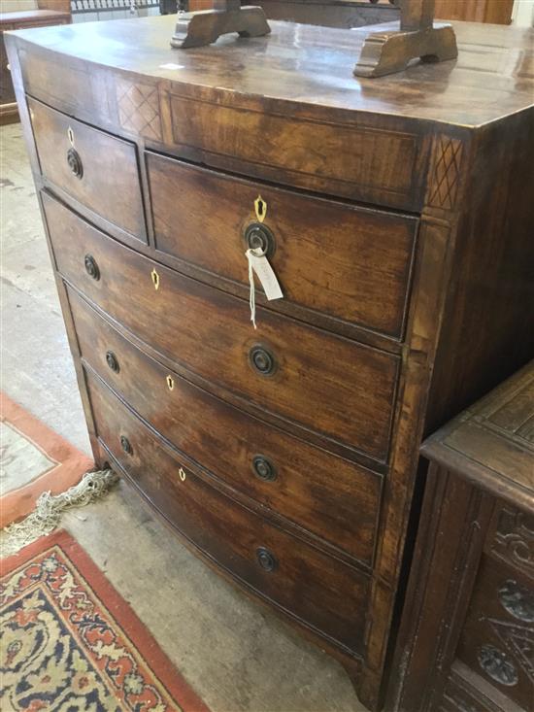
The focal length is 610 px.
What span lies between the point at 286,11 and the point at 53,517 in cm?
157

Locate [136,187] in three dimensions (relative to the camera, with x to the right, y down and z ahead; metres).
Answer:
(-0.20, -0.26, 0.94)

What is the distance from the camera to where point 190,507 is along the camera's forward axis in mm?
1245

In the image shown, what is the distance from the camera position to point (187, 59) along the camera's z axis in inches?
35.5

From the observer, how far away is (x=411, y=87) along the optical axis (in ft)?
2.35

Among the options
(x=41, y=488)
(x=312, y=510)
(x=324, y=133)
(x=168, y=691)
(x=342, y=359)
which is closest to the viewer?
(x=324, y=133)

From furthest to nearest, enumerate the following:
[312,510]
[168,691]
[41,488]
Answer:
[41,488] > [168,691] > [312,510]

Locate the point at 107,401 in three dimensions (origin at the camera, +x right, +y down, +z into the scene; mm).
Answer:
(-370, 106, 1412)

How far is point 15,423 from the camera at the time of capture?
1890 millimetres

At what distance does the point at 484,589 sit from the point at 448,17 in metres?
1.66

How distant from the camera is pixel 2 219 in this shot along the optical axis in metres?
3.29

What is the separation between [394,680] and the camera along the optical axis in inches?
41.1

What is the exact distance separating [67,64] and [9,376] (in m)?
1.40

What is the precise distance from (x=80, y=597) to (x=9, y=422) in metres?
0.73

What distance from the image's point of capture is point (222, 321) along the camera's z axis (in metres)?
0.92

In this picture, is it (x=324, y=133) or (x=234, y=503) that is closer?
(x=324, y=133)

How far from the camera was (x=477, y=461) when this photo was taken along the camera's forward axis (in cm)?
74

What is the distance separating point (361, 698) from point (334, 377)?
0.69 meters

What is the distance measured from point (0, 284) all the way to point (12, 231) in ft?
1.95

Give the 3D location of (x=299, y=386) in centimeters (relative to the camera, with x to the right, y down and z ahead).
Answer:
(5, 4, 86)

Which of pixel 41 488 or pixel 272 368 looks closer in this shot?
pixel 272 368

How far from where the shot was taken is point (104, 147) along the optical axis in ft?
3.16
